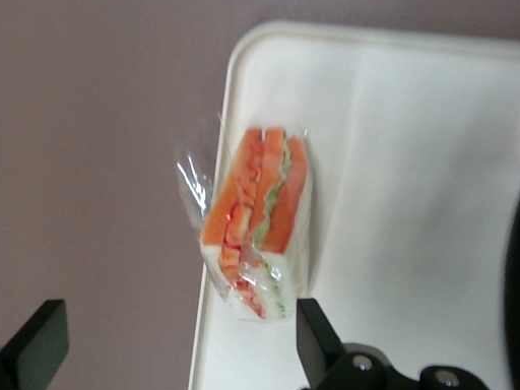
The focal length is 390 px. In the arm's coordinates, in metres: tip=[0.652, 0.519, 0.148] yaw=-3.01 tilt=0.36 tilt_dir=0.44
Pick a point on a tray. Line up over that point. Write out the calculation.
Tray: at (415, 119)
Where the gripper would land: (229, 242)
Gap right in the picture ~ 0.096 m
Gap up in the picture ~ 0.058 m
Picture right, in the arm's axes = (cos(yaw), sin(yaw)) = (cos(-3.01), sin(-3.01)) = (-0.991, -0.131)
Picture up, in the arm's axes = (-sin(yaw), cos(yaw)) = (0.131, -0.991)
Move = gap right * picture right + gap up * picture up = 0.096 * (-0.991, -0.131) + 0.058 * (0.131, -0.991) = (-0.088, -0.070) m
New position = tip + move = (0.652, 0.519) + (-0.088, -0.070) = (0.564, 0.449) m
Distance to move = sqrt((-0.088)**2 + (-0.070)**2) = 0.112 m
Lined up before the move (within 0.02 m)? 0.112 >= 0.02, so no
